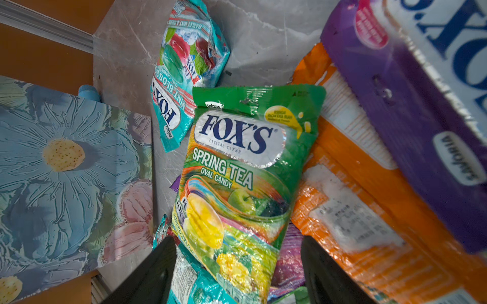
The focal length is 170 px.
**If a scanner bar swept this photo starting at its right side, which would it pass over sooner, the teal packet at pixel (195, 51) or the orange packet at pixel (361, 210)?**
the orange packet

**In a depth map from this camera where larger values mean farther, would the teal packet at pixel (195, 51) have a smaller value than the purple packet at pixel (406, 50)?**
no

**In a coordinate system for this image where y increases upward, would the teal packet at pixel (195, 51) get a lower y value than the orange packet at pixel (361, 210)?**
no

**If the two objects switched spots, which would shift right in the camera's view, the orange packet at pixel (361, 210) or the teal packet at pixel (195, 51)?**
the teal packet

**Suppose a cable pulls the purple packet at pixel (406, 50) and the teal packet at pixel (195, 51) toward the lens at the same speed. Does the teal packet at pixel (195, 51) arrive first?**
no

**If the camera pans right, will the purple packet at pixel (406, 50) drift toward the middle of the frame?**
yes

